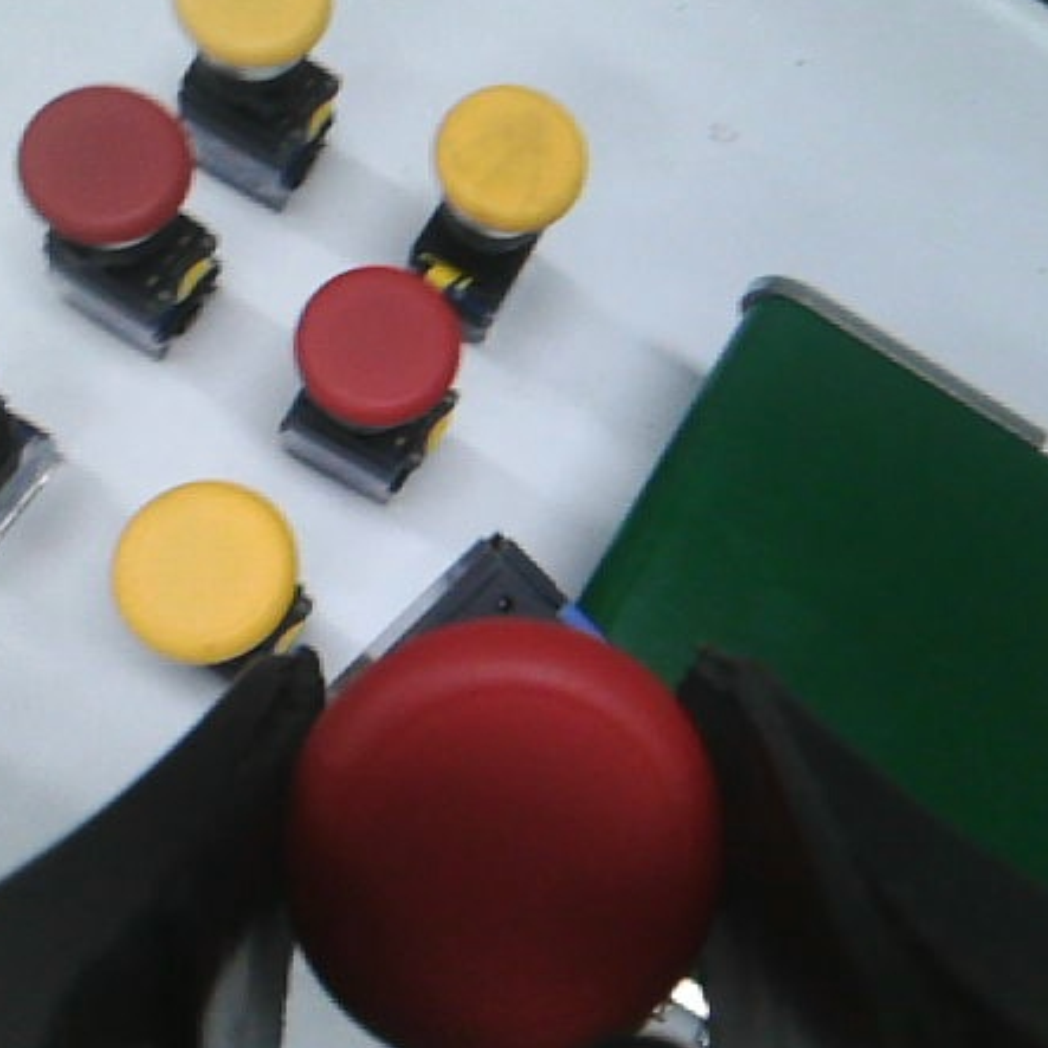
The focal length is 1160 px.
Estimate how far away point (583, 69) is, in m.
0.381
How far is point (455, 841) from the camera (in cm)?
10.0
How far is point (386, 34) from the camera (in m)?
0.372
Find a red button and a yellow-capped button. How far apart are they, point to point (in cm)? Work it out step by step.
Red button: at (507, 810), depth ≈ 10.0 cm
Yellow-capped button: at (512, 152), depth ≈ 28.2 cm
Offset across the image ≈ 10.6 cm
Depth offset = 28.2 - 10.0 = 18.2 cm
Distance = √(offset across the image² + depth offset²) = √(10.6² + 18.2²) = 21.1 cm
